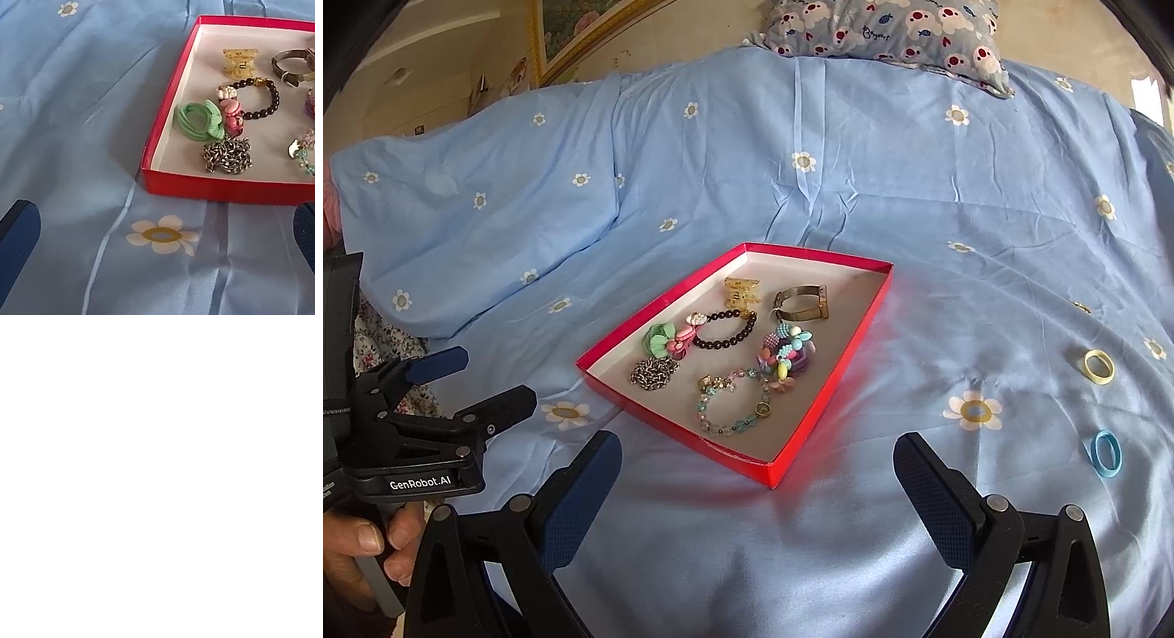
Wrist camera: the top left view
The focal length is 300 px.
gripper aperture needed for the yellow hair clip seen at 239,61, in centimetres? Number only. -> 3.4
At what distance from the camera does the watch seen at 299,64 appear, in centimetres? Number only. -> 34.2
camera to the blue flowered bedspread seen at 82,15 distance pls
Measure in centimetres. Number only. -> 55.6
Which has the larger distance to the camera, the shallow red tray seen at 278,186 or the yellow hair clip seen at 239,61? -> yellow hair clip
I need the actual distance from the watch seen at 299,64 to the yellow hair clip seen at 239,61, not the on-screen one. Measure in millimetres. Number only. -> 84
